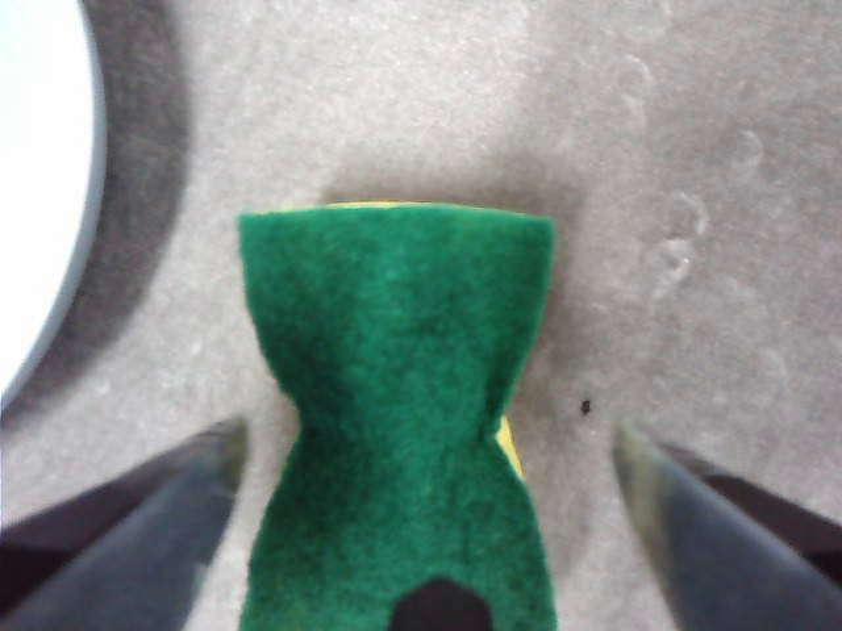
Query: distance from fingertips to the sponge?
Options: 119 mm | 15 mm | 31 mm | 60 mm
Result: 31 mm
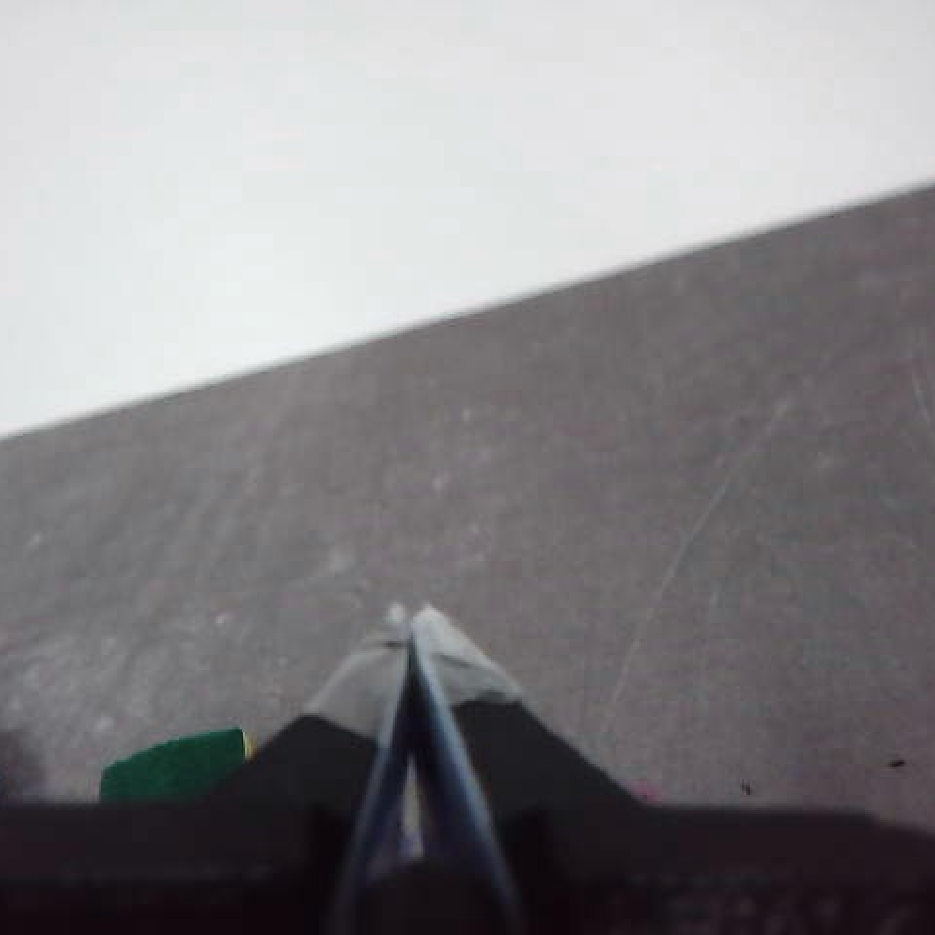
Query: distance from fingertips to the sponge?
Options: 284 mm | 170 mm
Result: 284 mm
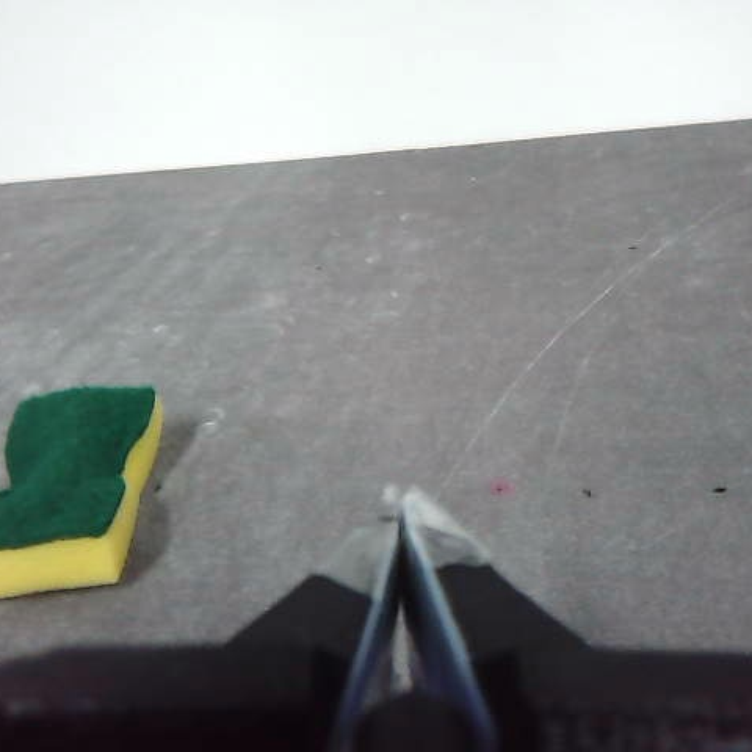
Query: distance from fingertips to the sponge?
Options: 191 mm | 331 mm
Result: 191 mm
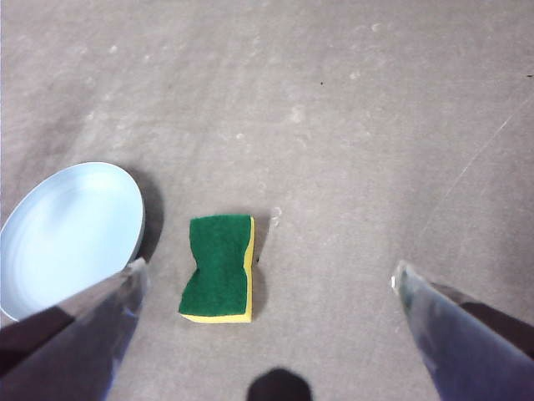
Query: distance from fingertips to the plate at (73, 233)?
Options: 408 mm | 283 mm
Result: 408 mm
